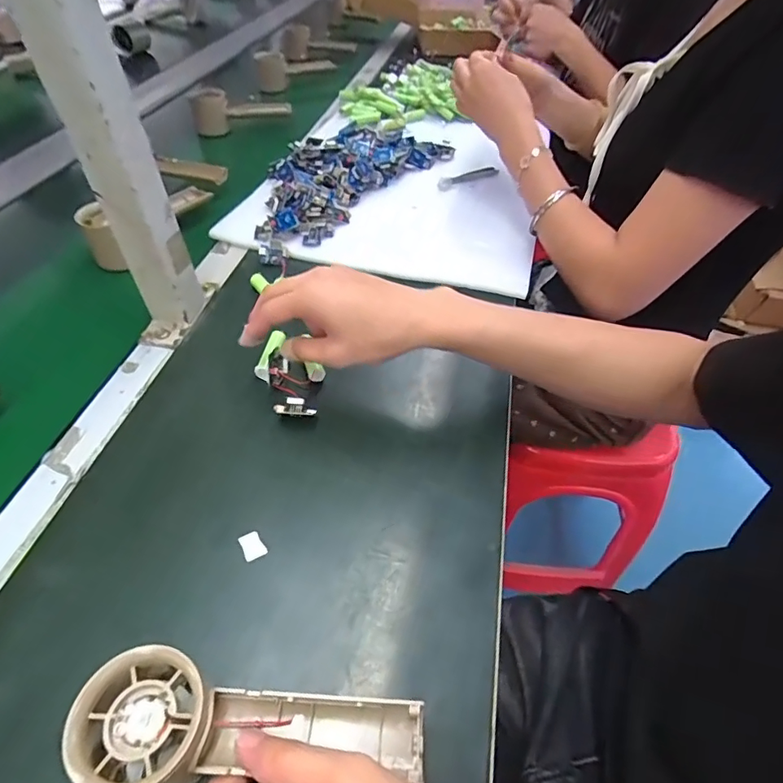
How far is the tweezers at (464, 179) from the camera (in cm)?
68.0
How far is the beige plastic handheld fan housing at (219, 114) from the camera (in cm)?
79.7
